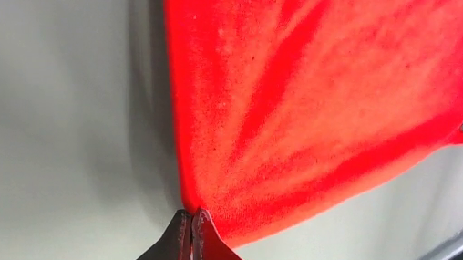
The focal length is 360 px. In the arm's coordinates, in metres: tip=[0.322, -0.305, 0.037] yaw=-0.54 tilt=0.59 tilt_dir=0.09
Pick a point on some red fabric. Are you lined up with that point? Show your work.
Red fabric: at (324, 67)
Spot straight below the gripper: (170, 192)
Offset right in the picture ≈ 0.077 m
Offset up in the picture ≈ 0.050 m
Picture right, in the arm's axes = (cos(yaw), sin(yaw)) = (cos(-0.54), sin(-0.54)) = (0.858, -0.514)
Picture up, in the arm's axes = (-sin(yaw), cos(yaw)) = (0.514, 0.858)
Move = offset right × picture right + offset up × picture up = 0.077 × (0.858, -0.514) + 0.050 × (0.514, 0.858) = (0.092, 0.003) m
New position = tip + move = (0.322, -0.305) + (0.092, 0.003) = (0.414, -0.302) m
Distance to move = √(0.092² + 0.003²) = 0.092 m
Lined up (within 0.02 m)? 0.092 ≥ 0.02, so no
